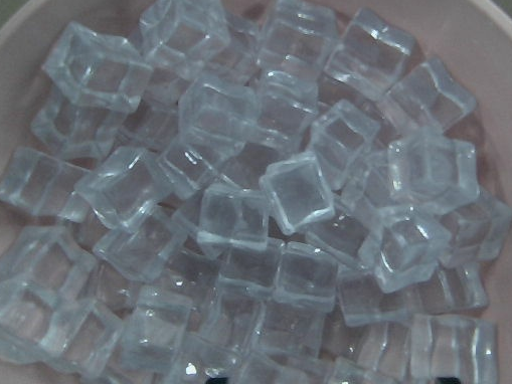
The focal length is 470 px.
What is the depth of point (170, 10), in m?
0.165
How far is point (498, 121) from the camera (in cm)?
17.6
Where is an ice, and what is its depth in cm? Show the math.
Pixel: (96, 69)
Edges: (86, 105), (108, 35)
Size in the image = √((108 - 86)² + (105 - 35)²) = 73 px
True size ≈ 2.6 cm
Distance from the camera = focal length × true size / size in the image = 470 × 2.6 / 73 = 16.7 cm
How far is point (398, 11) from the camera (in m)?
0.172
